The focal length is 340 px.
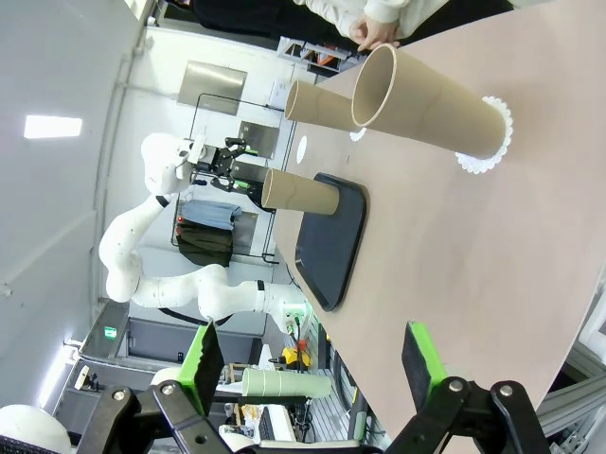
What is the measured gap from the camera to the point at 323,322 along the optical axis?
2.385ft

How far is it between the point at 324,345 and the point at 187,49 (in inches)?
168.95

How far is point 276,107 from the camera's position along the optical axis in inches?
167.86

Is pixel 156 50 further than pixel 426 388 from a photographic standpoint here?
Yes

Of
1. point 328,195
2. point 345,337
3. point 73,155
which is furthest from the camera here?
point 73,155

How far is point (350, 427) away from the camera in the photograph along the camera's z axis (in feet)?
2.330

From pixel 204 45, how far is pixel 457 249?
180.35 inches

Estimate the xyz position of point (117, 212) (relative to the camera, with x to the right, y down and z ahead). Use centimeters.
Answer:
(-251.7, -31.9, 418.2)

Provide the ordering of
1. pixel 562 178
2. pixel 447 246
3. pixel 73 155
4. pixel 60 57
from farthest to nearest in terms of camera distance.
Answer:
pixel 73 155 > pixel 60 57 > pixel 447 246 > pixel 562 178

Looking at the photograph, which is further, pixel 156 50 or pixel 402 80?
pixel 156 50

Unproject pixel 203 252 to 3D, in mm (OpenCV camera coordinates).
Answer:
(-1239, 200, 4105)

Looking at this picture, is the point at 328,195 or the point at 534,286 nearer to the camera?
the point at 534,286

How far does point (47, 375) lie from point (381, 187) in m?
3.749

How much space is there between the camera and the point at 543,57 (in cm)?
26.5

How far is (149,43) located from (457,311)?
481.3 cm

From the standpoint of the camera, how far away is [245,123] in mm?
4264

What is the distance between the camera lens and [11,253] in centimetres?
190.4

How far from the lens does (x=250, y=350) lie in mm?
5249

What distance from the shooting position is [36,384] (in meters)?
2.312

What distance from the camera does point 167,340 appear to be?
497.5 centimetres

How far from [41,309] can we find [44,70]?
6.941 ft

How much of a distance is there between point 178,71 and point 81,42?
5.779 feet

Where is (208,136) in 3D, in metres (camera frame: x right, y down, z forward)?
(-1.225, -1.282, 4.196)
